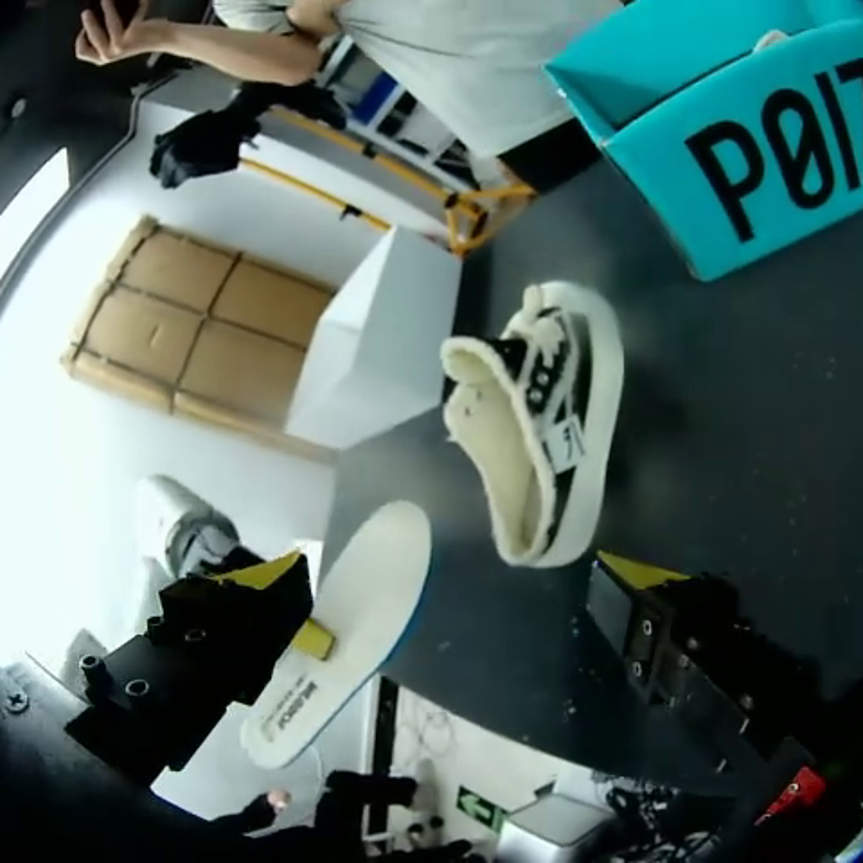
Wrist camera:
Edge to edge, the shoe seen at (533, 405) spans 13.7 cm.
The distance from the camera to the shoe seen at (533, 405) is 25.3 cm.
